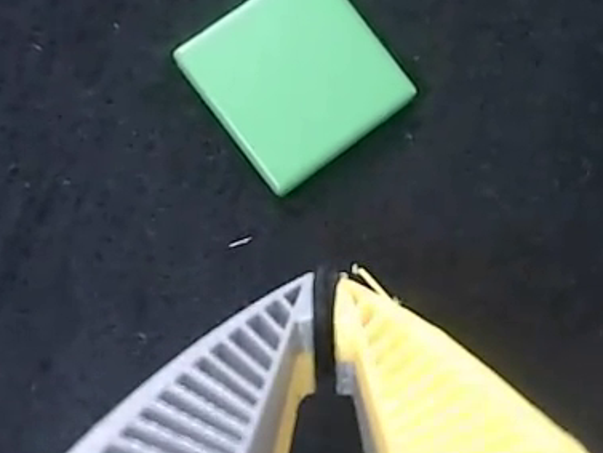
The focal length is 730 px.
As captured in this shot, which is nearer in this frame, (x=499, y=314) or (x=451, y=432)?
(x=451, y=432)

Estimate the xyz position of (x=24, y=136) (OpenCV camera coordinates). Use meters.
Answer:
(-0.054, -0.018, 0.149)

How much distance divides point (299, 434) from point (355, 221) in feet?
0.142

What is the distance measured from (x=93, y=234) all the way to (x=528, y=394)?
0.093 metres

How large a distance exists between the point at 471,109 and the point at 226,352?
7.5 centimetres

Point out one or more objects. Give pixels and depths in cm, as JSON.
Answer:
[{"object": "green square", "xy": [293, 77], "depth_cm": 14.3}]

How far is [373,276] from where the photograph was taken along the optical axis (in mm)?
148

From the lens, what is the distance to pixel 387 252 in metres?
0.149

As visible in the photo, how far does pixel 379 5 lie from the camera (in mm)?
152

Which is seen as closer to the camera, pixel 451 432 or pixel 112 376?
pixel 451 432

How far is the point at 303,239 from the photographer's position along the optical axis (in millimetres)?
149

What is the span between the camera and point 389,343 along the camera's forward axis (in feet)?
0.376

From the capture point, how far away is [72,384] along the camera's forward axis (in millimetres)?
146

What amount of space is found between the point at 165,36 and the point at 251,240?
0.046m

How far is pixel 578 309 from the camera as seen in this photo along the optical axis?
14.9 centimetres

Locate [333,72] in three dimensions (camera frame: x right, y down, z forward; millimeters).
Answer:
(6, -31, 143)

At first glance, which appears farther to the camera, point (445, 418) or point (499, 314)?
point (499, 314)

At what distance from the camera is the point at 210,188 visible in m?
0.149
